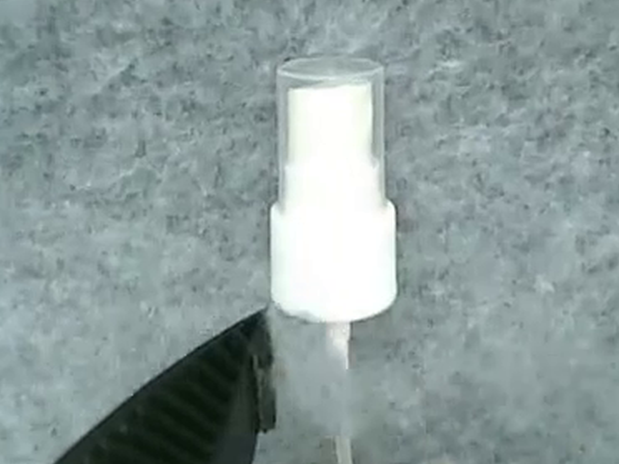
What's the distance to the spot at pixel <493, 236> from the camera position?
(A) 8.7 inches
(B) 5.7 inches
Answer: (B)
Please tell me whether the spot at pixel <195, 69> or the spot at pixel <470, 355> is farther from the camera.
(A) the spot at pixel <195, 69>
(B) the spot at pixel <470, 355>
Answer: (B)
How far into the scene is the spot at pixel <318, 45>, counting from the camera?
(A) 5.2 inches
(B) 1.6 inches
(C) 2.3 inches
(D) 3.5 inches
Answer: (A)
